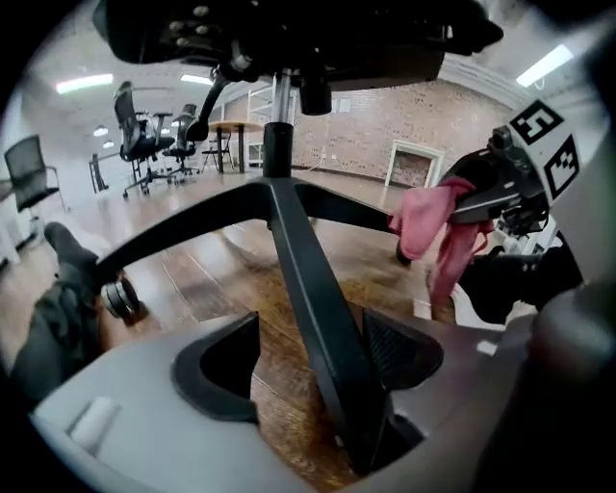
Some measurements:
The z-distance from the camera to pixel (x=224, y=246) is 0.337 meters.
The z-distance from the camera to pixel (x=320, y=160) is 3.085 meters.
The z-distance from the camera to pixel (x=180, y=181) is 1.419 meters.
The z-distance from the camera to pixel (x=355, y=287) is 0.258 meters.
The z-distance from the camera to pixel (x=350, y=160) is 2.786 meters.
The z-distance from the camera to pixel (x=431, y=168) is 2.005 meters.
